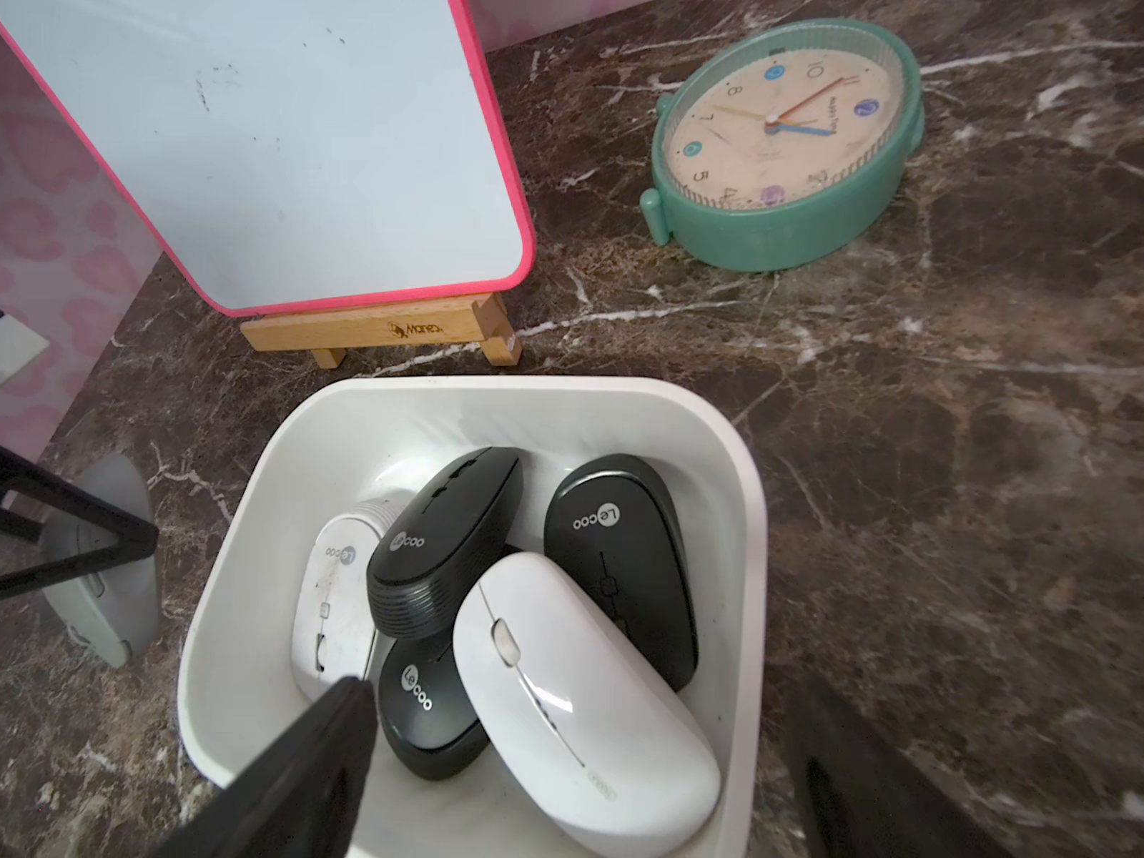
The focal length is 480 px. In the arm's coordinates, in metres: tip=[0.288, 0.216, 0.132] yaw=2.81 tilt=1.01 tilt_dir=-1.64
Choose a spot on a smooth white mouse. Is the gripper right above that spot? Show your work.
Smooth white mouse: pixel (598, 740)
Spot straight below the gripper: (664, 708)
Error right in the picture ≈ -0.020 m
Error up in the picture ≈ -0.008 m
Picture right, in the arm's axes = (cos(yaw), sin(yaw)) = (cos(2.81), sin(2.81)) = (-0.946, 0.326)
Picture up, in the arm's axes = (-sin(yaw), cos(yaw)) = (-0.326, -0.946)
Move = error right × picture right + error up × picture up = -0.020 × (-0.946, 0.326) + (-0.008) × (-0.326, -0.946) = (0.022, 0.001) m
Goal = tip + move = (0.288, 0.216) + (0.022, 0.001) = (0.310, 0.217) m
Length of the move = √(0.022² + 0.001²) = 0.022 m
Lined up (within 0.02 m)? 0.022 ≥ 0.02, so no
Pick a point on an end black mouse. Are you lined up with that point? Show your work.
End black mouse: pixel (445, 540)
Spot straight below the gripper: (664, 708)
Error right in the picture ≈ -0.087 m
Error up in the picture ≈ 0.058 m
Picture right, in the arm's axes = (cos(yaw), sin(yaw)) = (cos(2.81), sin(2.81)) = (-0.946, 0.326)
Picture up, in the arm's axes = (-sin(yaw), cos(yaw)) = (-0.326, -0.946)
Move = error right × picture right + error up × picture up = -0.087 × (-0.946, 0.326) + 0.058 × (-0.326, -0.946) = (0.063, -0.083) m
Goal = tip + move = (0.288, 0.216) + (0.063, -0.083) = (0.351, 0.133) m
Length of the move = √(0.063² + (-0.083)²) = 0.104 m
Lined up (within 0.02 m)? 0.104 ≥ 0.02, so no
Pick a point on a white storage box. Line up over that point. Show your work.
White storage box: pixel (373, 433)
Spot straight below the gripper: (664, 708)
Error right in the picture ≈ -0.156 m
Error up in the picture ≈ 0.126 m
Picture right, in the arm's axes = (cos(yaw), sin(yaw)) = (cos(2.81), sin(2.81)) = (-0.946, 0.326)
Picture up, in the arm's axes = (-sin(yaw), cos(yaw)) = (-0.326, -0.946)
Move = error right × picture right + error up × picture up = -0.156 × (-0.946, 0.326) + 0.126 × (-0.326, -0.946) = (0.106, -0.170) m
Goal = tip + move = (0.288, 0.216) + (0.106, -0.170) = (0.394, 0.046) m
Length of the move = √(0.106² + (-0.170)²) = 0.200 m
Lined up before the move (within 0.02 m)? 0.200 ≥ 0.02, so no
